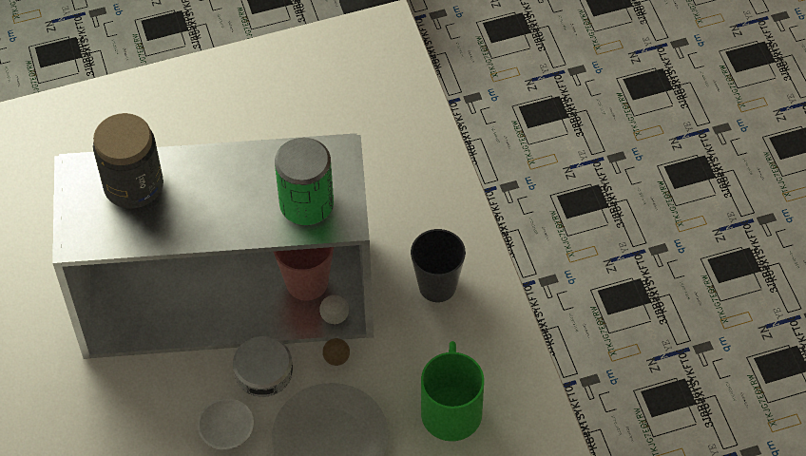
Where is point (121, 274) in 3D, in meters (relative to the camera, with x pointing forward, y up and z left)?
(2.853, -0.069, 0.420)

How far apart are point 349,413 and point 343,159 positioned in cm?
37.2

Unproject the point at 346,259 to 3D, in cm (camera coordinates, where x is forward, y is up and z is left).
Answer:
(286.2, -4.8, 8.5)

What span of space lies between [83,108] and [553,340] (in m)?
1.231

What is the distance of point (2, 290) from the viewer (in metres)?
2.852

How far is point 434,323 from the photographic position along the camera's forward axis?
2.816 m

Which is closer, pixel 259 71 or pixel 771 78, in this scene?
pixel 259 71

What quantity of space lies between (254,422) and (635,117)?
1663 mm

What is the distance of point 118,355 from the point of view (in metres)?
2.790

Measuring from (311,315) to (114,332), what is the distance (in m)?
0.289

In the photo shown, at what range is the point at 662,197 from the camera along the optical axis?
4.034 metres

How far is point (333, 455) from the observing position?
270.1cm

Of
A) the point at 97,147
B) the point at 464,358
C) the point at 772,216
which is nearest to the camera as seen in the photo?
the point at 97,147

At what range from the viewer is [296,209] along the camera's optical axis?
8.367 feet

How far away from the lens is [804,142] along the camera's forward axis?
13.465 feet

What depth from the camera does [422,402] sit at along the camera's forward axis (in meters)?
2.679

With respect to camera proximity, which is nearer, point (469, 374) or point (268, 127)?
point (469, 374)
